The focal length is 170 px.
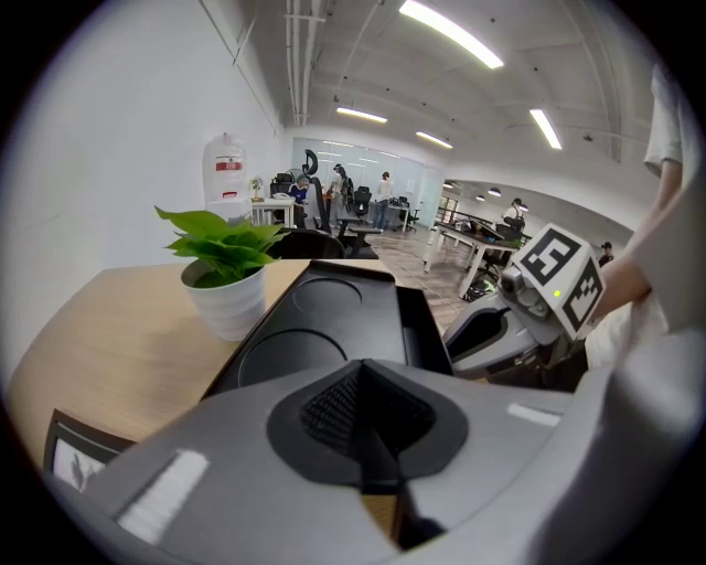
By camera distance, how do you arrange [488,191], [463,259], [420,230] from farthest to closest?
1. [420,230]
2. [488,191]
3. [463,259]

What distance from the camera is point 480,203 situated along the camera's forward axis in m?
3.96

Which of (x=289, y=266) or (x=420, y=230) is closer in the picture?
(x=289, y=266)

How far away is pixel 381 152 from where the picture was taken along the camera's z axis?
385.7 cm

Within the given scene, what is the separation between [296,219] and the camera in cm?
256.0

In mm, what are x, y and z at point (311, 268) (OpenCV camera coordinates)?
(-69, -18, 250)

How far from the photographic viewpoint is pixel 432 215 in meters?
5.04

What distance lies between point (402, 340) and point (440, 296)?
6.503ft

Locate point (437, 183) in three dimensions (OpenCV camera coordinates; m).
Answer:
(2.598, -3.108, 4.569)

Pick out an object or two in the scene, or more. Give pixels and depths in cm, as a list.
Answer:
- box lid (319,319): 16.2 cm

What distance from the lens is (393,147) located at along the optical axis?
3.82 metres

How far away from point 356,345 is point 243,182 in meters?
1.50

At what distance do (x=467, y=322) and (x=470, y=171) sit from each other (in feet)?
18.97

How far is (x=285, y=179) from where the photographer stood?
2661 mm

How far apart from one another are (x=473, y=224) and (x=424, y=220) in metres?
3.77

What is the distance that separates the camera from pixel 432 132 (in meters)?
3.68

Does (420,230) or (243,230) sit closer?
(243,230)

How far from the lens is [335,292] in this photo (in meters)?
0.21
